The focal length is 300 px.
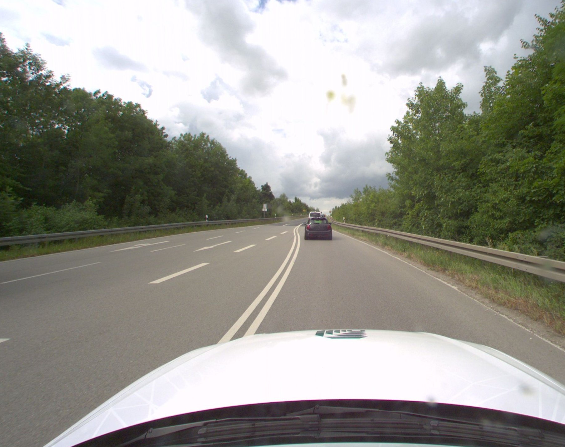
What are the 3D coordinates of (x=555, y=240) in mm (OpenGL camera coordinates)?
(6741, -449, -6479)

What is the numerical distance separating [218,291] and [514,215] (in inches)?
306

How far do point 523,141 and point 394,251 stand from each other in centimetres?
585

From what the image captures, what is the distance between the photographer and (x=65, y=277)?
930 centimetres

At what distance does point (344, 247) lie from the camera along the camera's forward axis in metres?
14.1

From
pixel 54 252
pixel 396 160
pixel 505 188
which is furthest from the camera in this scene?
pixel 396 160

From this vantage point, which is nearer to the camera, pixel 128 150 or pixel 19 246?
pixel 19 246

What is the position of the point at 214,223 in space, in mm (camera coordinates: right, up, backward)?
(-6322, -18, -31703)

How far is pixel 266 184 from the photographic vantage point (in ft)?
188

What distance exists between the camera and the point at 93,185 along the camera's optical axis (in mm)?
25285

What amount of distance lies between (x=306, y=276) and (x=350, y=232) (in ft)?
54.2

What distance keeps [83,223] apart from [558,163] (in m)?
21.5

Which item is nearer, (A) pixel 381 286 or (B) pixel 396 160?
(A) pixel 381 286

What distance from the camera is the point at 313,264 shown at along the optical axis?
9.64 metres

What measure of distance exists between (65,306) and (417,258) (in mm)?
8730

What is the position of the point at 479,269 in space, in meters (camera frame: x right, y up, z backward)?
(4.80, -1.12, -6.72)

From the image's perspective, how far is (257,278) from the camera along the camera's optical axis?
25.3 feet

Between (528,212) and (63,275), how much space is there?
1274 centimetres

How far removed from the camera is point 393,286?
615cm

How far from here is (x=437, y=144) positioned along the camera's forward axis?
12.5 metres

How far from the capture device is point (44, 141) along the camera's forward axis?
22.5 m

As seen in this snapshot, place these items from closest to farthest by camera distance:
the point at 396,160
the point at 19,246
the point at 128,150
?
the point at 19,246 → the point at 396,160 → the point at 128,150

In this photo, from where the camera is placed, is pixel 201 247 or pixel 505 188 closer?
pixel 505 188
